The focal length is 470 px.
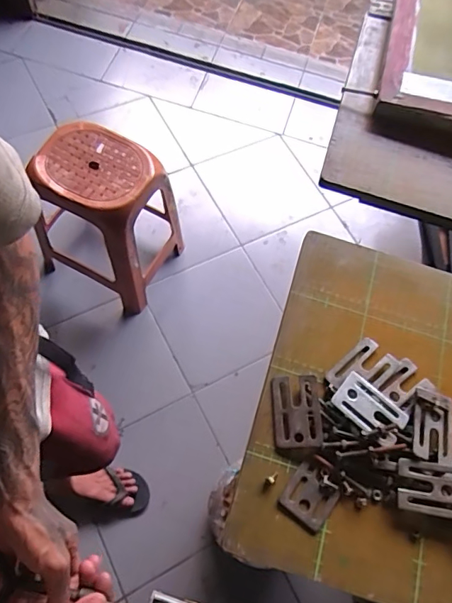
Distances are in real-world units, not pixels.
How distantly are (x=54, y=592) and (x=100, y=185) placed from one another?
3.093 feet

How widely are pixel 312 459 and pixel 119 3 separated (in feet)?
6.925

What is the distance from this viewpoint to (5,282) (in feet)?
1.347

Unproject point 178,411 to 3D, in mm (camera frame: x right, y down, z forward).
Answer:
(-140, 328, 1388)

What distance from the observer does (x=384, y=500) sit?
1.621 ft

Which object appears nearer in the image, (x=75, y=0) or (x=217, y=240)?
(x=217, y=240)

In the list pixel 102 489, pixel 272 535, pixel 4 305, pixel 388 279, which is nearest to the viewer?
pixel 4 305

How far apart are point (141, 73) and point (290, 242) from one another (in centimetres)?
93.5

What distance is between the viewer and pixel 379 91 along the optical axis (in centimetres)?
69.5

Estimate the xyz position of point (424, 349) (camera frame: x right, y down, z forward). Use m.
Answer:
(0.241, 0.058, 0.567)

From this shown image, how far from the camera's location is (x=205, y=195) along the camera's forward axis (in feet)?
5.595

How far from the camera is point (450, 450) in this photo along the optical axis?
51.3 cm

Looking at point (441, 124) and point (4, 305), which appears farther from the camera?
point (441, 124)

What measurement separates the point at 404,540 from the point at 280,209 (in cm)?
132.5

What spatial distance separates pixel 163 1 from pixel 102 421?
203.4cm

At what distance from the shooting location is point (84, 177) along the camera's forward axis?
1.170m

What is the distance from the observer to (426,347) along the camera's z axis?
0.568m

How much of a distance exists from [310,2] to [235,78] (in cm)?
71.6

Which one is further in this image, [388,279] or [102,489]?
[102,489]

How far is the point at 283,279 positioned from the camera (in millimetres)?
1570

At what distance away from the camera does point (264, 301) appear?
155.3 cm

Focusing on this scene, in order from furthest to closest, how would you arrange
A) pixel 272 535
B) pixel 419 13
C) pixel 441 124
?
pixel 419 13 → pixel 441 124 → pixel 272 535

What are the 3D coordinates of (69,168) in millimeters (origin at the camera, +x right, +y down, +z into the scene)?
(-395, -336, 1179)
